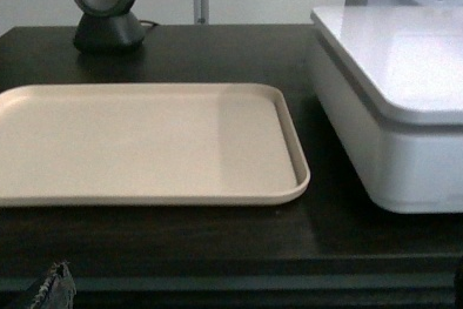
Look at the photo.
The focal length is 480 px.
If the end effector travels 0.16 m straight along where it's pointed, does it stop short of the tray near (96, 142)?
yes

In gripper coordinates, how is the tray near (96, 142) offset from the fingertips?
Shift 4.7 in to the left, 5.2 in down and 12.4 in forward.

